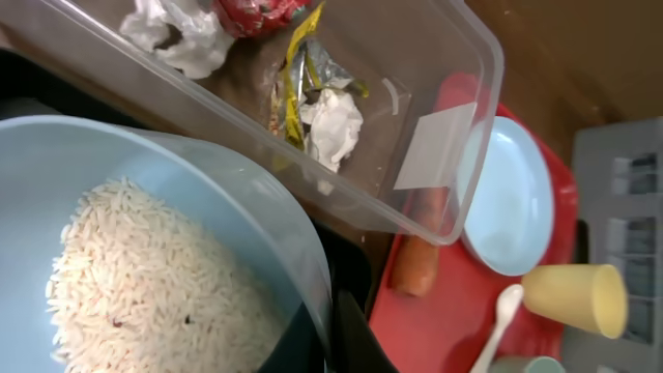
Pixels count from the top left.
Width of the yellow cup seen at 576,295 please. Roughly is fine.
roughly 64 mm
Give the 3D distance separating the white spoon seen at 510,298 and the yellow cup seen at 576,295. Roughly is fine.
roughly 63 mm
